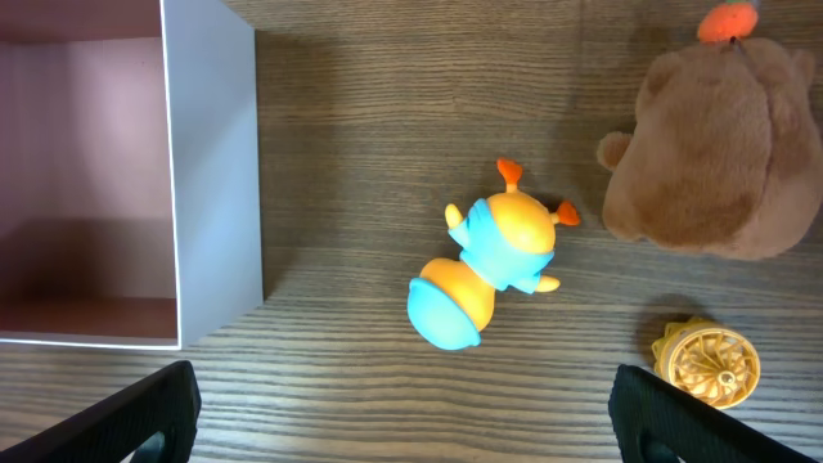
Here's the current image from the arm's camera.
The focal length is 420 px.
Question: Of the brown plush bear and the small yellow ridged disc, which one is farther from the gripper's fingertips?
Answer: The small yellow ridged disc

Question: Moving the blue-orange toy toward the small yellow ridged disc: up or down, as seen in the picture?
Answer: Down

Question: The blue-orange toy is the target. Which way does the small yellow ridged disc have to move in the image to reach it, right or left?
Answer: Left

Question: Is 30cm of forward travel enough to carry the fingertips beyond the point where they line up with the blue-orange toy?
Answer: Yep

